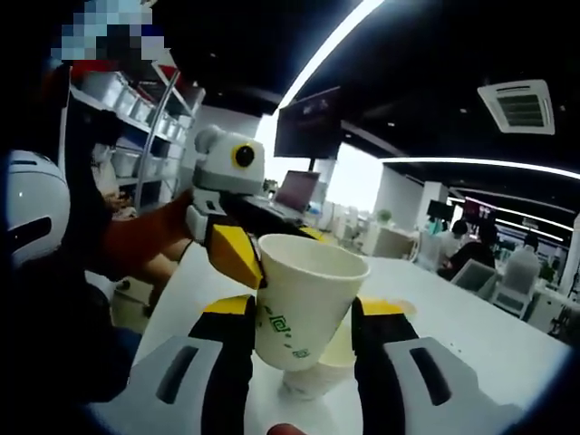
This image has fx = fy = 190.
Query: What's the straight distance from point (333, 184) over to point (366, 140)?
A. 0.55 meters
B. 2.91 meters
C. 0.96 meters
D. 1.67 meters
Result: D
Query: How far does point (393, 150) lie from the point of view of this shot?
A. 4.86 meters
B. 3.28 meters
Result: A
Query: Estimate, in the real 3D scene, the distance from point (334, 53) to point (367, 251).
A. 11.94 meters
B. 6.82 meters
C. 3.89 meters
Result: C
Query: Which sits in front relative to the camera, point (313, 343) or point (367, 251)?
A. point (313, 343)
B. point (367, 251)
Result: A
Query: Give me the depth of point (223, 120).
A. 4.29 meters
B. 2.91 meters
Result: A
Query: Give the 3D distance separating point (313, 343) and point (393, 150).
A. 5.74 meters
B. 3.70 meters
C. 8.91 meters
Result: A
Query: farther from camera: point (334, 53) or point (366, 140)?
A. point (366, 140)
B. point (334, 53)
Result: A
